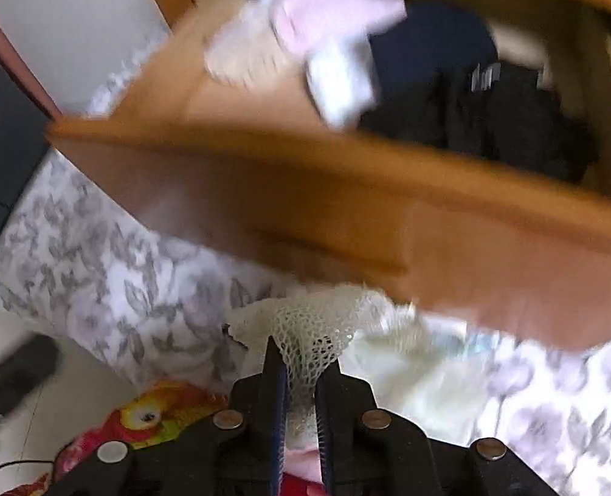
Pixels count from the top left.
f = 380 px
Find the open drawer and give the pixel. x=348, y=215
Tell which is farther away: the point at x=1, y=82 or the point at x=207, y=138. the point at x=1, y=82
If I'm looking through this camera, how far away is the point at x=63, y=327 in metres? 0.447 metres
